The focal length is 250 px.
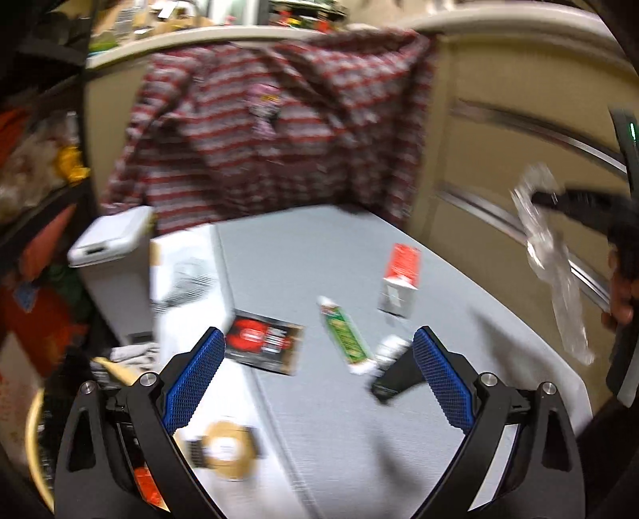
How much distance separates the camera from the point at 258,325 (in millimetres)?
277

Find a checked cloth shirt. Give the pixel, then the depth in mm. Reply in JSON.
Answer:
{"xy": [255, 131], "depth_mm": 558}

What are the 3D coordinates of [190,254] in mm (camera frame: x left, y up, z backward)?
(235, 10, -401)

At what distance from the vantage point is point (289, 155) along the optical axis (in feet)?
1.839

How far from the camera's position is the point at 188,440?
0.151 meters

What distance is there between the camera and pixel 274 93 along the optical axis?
49.6cm

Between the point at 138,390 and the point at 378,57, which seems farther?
the point at 378,57

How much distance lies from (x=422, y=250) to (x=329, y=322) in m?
0.277

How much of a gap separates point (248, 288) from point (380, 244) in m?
0.271

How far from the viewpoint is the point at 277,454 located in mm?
157

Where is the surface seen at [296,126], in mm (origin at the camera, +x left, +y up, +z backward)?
(57, 313, -515)

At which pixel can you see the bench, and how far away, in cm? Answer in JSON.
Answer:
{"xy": [320, 254], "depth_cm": 43.3}

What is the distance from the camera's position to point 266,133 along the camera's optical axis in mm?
551

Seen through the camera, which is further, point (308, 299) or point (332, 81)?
point (332, 81)

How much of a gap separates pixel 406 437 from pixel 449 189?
0.431 meters

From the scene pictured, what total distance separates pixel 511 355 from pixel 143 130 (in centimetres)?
83.6

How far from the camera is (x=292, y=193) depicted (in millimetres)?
631

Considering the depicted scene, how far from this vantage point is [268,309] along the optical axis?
311mm

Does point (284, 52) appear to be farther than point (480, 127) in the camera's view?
Yes
